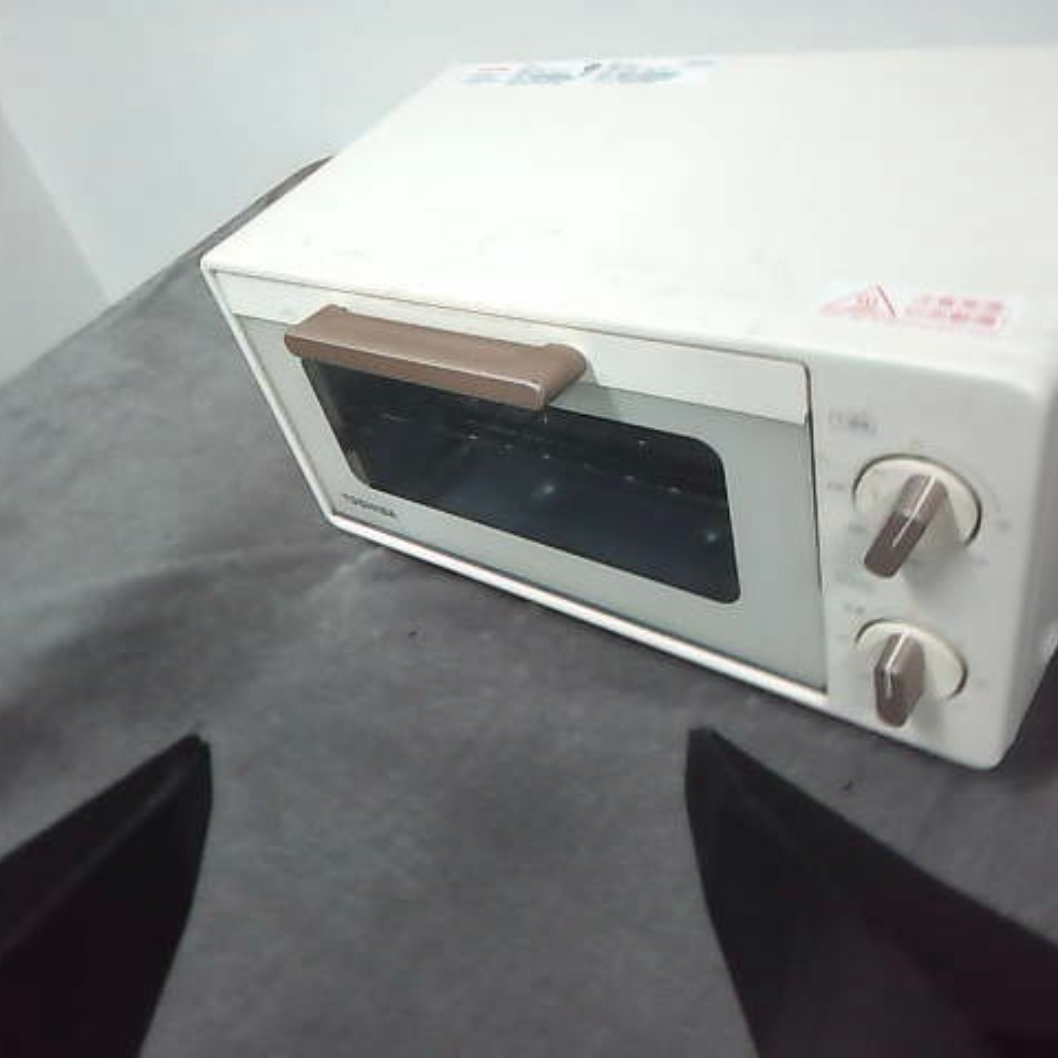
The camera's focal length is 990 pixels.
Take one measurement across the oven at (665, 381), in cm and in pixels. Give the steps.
Physical size ≈ 27.5 cm
Edge pixels: (665, 60), (665, 649)
Size in pixels = 649 − 60 = 589 px
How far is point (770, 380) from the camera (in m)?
0.31
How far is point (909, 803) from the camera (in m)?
0.39
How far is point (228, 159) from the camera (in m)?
1.13
